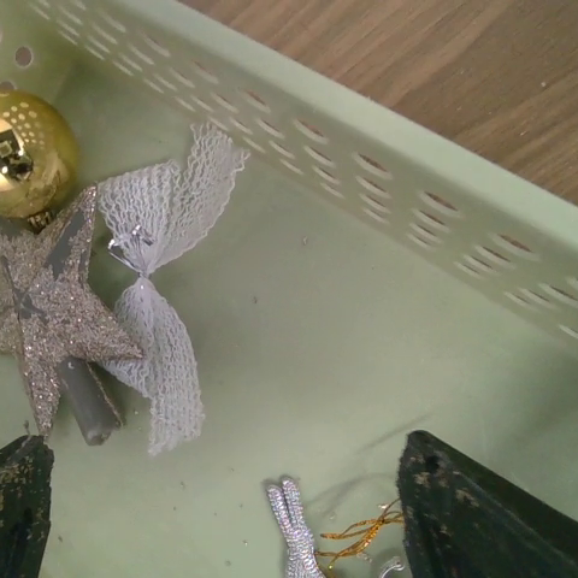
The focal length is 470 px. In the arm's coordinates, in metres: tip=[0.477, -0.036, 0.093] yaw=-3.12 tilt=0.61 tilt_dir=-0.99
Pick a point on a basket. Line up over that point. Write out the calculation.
Basket: pixel (383, 288)
Spot straight below the gripper: (299, 401)
Gap right in the picture: about 0.030 m
Gap up in the picture: about 0.039 m
Picture right, in the arm's axes = (cos(yaw), sin(yaw)) = (cos(-3.12), sin(-3.12)) = (-1.000, -0.022)
Picture up, in the arm's axes = (-sin(yaw), cos(yaw)) = (0.022, -1.000)
Move = gap right * picture right + gap up * picture up = 0.030 * (-1.000, -0.022) + 0.039 * (0.022, -1.000) = (-0.029, -0.040) m
Target = tip + move = (0.477, -0.036) + (-0.029, -0.040) = (0.448, -0.076) m
Distance to move = sqrt((-0.029)^2 + (-0.040)^2) = 0.049 m
Lined up to begin with (within 0.02 m)? 0.049 >= 0.02, so no
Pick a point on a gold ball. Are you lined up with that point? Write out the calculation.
Gold ball: pixel (11, 147)
Spot straight below the gripper: (299, 401)
Gap right in the picture: about -0.094 m
Gap up in the picture: about 0.093 m
Picture right, in the arm's axes = (cos(yaw), sin(yaw)) = (cos(-3.12), sin(-3.12)) = (-1.000, -0.022)
Picture up, in the arm's axes = (-sin(yaw), cos(yaw)) = (0.022, -1.000)
Move = gap right * picture right + gap up * picture up = -0.094 * (-1.000, -0.022) + 0.093 * (0.022, -1.000) = (0.096, -0.091) m
Target = tip + move = (0.477, -0.036) + (0.096, -0.091) = (0.573, -0.127) m
Distance to move = sqrt(0.096^2 + (-0.091)^2) = 0.132 m
Lined up (within 0.02 m)? 0.132 >= 0.02, so no
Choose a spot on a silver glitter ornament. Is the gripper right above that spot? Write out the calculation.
Silver glitter ornament: pixel (43, 316)
Spot straight below the gripper: (299, 401)
Gap right in the picture: about -0.095 m
Gap up in the picture: about 0.032 m
Picture right, in the arm's axes = (cos(yaw), sin(yaw)) = (cos(-3.12), sin(-3.12)) = (-1.000, -0.022)
Picture up, in the arm's axes = (-sin(yaw), cos(yaw)) = (0.022, -1.000)
Move = gap right * picture right + gap up * picture up = -0.095 * (-1.000, -0.022) + 0.032 * (0.022, -1.000) = (0.096, -0.030) m
Target = tip + move = (0.477, -0.036) + (0.096, -0.030) = (0.573, -0.066) m
Distance to move = sqrt(0.096^2 + (-0.030)^2) = 0.101 m
Lined up (within 0.02 m)? 0.101 >= 0.02, so no
